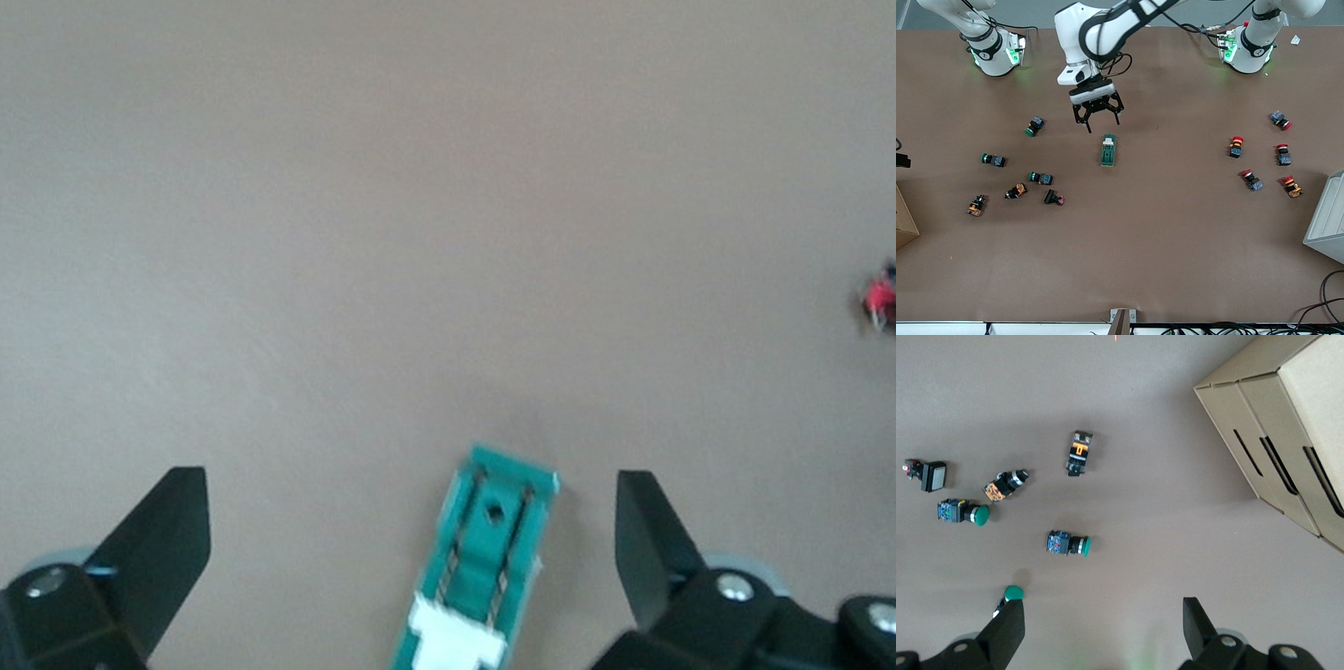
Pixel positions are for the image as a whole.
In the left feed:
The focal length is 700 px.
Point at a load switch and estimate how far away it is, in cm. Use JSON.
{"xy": [480, 562], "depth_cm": 28.9}
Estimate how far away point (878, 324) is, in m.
0.36
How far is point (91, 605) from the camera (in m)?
0.10
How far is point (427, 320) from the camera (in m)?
0.39
